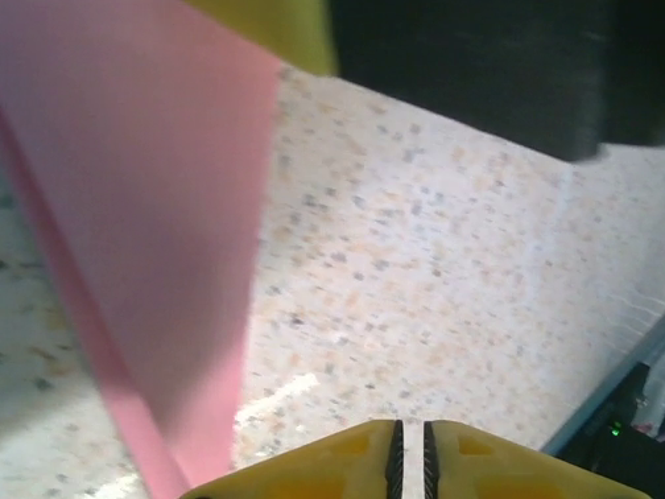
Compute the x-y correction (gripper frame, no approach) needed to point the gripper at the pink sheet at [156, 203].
The gripper should go 45 millimeters left and 40 millimeters up.
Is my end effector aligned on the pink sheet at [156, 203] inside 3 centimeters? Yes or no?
no
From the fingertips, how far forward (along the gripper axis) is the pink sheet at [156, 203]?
I'd say 16 millimeters.
